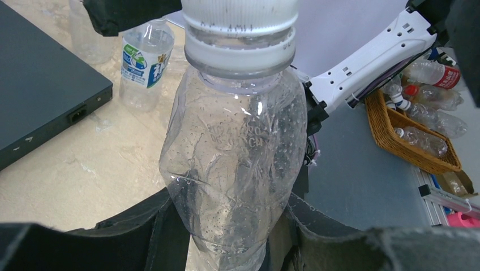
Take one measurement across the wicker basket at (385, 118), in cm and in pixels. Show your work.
Actual span ≈ 31.0 cm
Edges: (367, 109), (454, 171)
Apparent span = √((454 − 367)² + (171 − 109)²) = 107 px
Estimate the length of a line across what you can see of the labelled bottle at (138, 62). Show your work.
Actual span ≈ 6.4 cm
Edges: (122, 61), (166, 65)
Apparent span = √((166 − 122)² + (65 − 61)²) = 44 px
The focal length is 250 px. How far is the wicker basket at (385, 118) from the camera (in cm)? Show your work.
Depth = focal length × actual span ÷ apparent span = 250 × 31.0 ÷ 107 = 72.4 cm
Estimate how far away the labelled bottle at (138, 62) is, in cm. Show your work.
Depth = focal length × actual span ÷ apparent span = 250 × 6.4 ÷ 44 = 36.4 cm
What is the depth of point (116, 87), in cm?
45.8
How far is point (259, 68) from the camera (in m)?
0.074
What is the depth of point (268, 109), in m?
0.080
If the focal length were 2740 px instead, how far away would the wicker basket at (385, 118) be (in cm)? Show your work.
Depth = focal length × actual span ÷ apparent span = 2740 × 31.0 ÷ 107 = 793.8 cm
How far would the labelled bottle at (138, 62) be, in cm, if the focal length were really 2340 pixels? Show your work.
Depth = focal length × actual span ÷ apparent span = 2340 × 6.4 ÷ 44 = 340.4 cm
